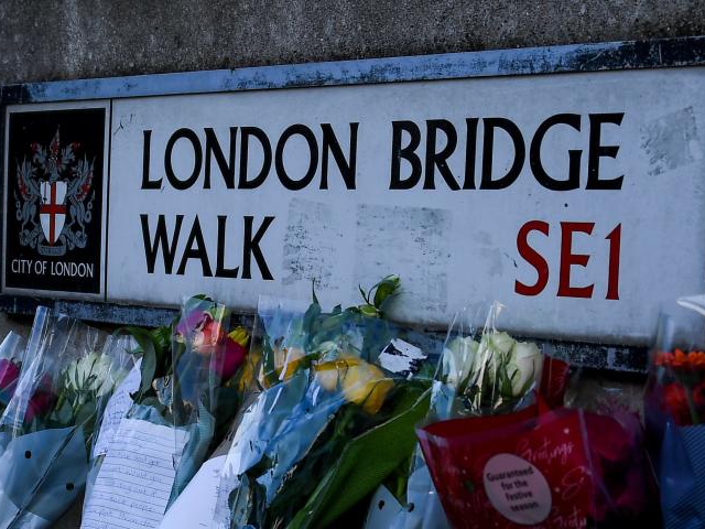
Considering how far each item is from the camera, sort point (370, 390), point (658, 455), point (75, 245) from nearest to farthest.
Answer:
point (658, 455) → point (370, 390) → point (75, 245)

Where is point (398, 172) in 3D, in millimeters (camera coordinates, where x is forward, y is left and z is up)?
(2743, -108, 218)

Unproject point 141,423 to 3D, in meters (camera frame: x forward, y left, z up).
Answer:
(2.59, 0.48, -0.36)

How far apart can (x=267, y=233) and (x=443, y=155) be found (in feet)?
1.78

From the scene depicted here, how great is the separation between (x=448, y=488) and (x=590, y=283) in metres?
0.77

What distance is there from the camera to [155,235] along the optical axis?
318 cm

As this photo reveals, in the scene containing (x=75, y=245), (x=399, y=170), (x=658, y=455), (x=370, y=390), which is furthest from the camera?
(x=75, y=245)

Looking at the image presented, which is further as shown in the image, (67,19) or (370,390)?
(67,19)

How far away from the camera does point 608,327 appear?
2.48 meters

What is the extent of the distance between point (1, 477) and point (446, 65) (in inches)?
56.2

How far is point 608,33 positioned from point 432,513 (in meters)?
1.10

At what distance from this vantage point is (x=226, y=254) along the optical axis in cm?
304

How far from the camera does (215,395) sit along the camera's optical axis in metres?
2.59

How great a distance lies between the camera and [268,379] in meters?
2.43

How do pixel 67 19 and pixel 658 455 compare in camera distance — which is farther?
pixel 67 19

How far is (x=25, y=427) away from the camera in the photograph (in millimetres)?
2773

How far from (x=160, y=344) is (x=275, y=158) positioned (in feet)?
1.86

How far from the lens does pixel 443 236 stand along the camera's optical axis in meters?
2.67

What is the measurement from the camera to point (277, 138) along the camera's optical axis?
2.94m

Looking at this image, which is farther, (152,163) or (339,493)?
(152,163)

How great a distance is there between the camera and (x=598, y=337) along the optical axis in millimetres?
2488

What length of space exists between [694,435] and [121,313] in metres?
1.88

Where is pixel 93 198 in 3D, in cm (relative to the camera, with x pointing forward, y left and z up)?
(332, 75, 19)
